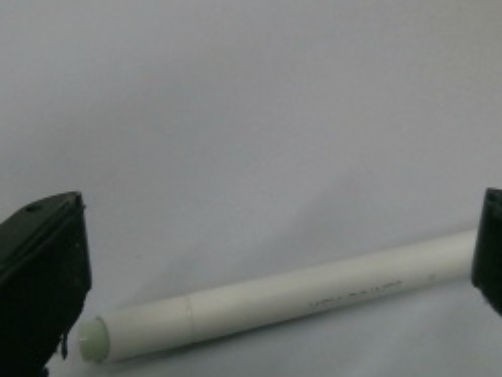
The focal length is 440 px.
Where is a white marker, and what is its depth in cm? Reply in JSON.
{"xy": [211, 312], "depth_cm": 11.8}
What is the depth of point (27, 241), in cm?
7.1
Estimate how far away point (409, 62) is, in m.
0.184
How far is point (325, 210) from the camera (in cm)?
14.7
